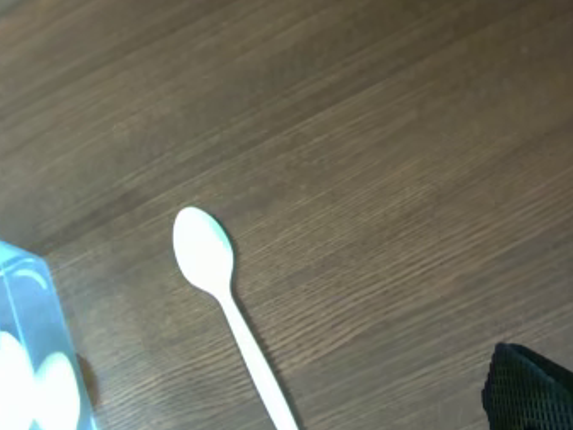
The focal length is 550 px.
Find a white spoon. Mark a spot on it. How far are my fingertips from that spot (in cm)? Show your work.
Where the fingertips would meet: at (216, 367), depth: about 9.5 cm
White spoon: at (58, 405), depth: about 35.1 cm
Ahead = object depth - fingertip depth = 35.1 - 9.5 = 25.6 cm
Right of the fingertips: about -10.2 cm
Down from the fingertips: about 11.9 cm
Straight-line distance = sqrt(ahead^2 + right^2 + down^2) = sqrt(25.6^2 + (-10.2)^2 + 11.9^2) = 30.0 cm
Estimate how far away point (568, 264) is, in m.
0.308
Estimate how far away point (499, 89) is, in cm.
35.5
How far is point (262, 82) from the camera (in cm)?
40.5
